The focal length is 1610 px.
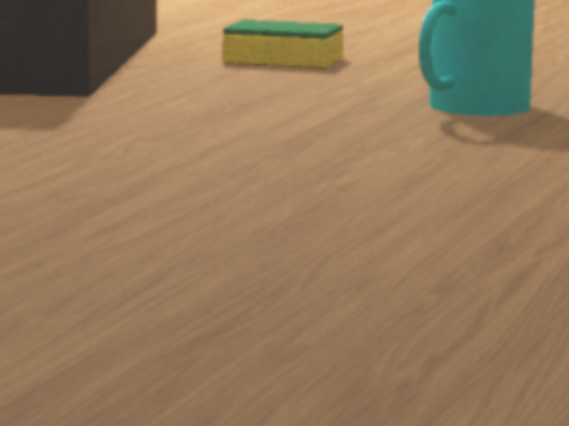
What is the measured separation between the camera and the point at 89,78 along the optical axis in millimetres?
1339

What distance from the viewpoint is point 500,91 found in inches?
50.36

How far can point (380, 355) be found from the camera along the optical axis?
73.6 cm

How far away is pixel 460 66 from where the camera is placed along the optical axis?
4.194ft

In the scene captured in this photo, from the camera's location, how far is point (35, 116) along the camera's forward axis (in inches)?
49.55

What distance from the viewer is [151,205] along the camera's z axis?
0.99 meters

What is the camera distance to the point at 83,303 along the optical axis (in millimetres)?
800

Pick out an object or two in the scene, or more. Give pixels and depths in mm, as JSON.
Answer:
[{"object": "sponge", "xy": [282, 43], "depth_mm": 1496}]

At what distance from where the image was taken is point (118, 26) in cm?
147.0
